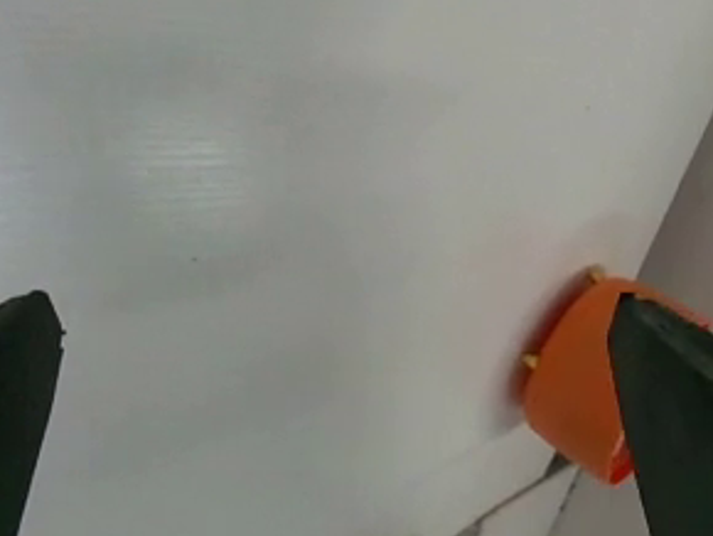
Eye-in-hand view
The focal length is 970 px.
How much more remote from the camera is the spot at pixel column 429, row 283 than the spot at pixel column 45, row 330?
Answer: 409 mm
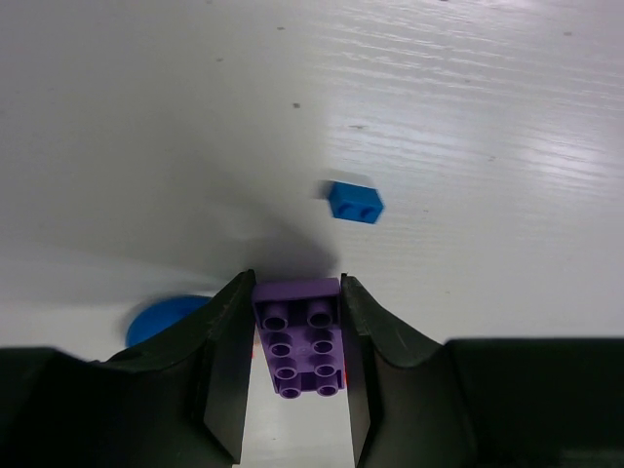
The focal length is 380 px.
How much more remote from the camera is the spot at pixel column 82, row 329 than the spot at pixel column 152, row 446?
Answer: 96 mm
